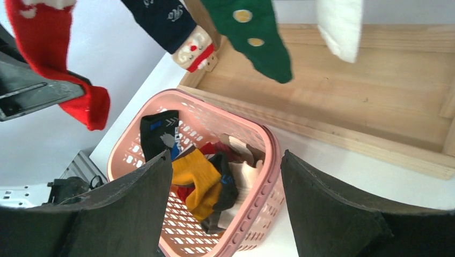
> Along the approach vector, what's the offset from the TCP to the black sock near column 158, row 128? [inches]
7.7 in along the approach axis.
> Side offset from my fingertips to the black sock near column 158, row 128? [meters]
0.132 m left to line up with the black sock near column 158, row 128.
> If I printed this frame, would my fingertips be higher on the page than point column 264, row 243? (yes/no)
Yes.
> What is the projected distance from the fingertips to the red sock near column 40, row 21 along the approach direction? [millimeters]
Around 111 mm to go.
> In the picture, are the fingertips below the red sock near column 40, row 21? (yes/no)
Yes.
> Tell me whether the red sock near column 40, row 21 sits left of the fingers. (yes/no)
Yes.
